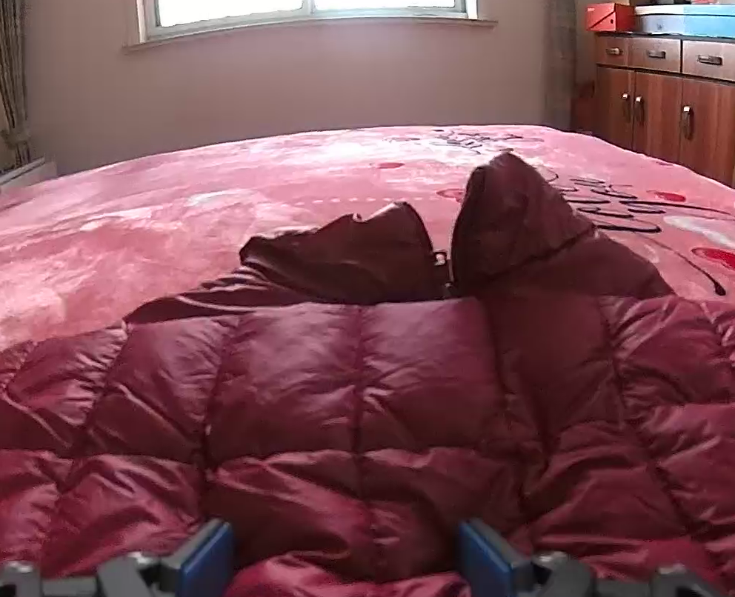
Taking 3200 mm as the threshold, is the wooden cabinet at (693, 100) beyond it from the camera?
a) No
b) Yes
a)
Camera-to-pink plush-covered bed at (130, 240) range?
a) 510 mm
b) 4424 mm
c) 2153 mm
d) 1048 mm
a)
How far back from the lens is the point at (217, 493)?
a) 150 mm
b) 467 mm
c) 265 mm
a)
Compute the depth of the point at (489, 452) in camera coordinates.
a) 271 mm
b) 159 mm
b)
